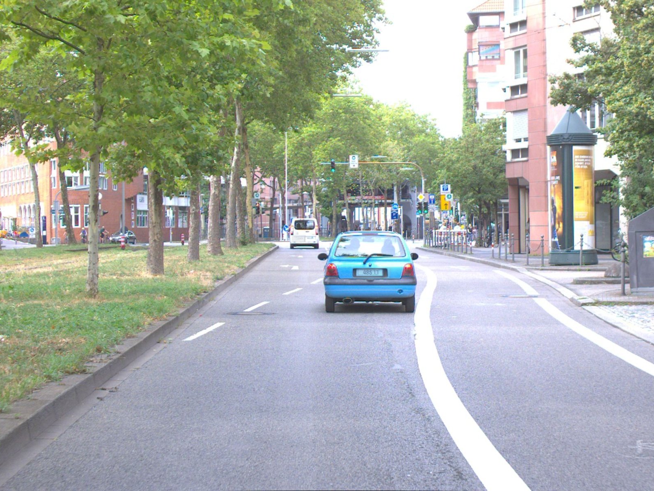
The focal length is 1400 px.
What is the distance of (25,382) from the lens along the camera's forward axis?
11.3m

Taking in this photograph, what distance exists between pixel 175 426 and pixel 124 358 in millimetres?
3678

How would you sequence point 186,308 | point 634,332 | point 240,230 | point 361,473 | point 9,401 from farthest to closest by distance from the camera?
point 240,230 → point 186,308 → point 634,332 → point 9,401 → point 361,473

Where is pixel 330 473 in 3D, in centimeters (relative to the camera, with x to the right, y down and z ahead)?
(2, 138, 855)

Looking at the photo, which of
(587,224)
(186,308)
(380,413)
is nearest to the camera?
(380,413)

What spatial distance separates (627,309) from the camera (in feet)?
82.4

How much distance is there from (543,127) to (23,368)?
159 feet

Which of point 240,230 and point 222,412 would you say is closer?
point 222,412

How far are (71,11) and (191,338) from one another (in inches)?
223

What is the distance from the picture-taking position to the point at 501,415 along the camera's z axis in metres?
11.2

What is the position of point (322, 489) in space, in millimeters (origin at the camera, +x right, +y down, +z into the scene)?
(-26, 1395, 8070)

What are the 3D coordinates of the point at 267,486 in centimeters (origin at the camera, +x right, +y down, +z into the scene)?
(-34, 138, 811)

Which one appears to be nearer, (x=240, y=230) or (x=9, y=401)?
(x=9, y=401)

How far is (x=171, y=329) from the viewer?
60.0 ft

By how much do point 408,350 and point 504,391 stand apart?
4.04 meters

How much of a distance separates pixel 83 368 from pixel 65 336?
3.13 metres

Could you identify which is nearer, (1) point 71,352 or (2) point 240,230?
(1) point 71,352

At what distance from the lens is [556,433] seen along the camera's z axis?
399 inches

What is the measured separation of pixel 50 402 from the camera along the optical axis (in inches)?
424

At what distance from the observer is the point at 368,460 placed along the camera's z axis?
29.7 ft

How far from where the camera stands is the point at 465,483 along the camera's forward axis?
830cm

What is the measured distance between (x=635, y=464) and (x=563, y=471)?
56cm

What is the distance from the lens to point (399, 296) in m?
23.1
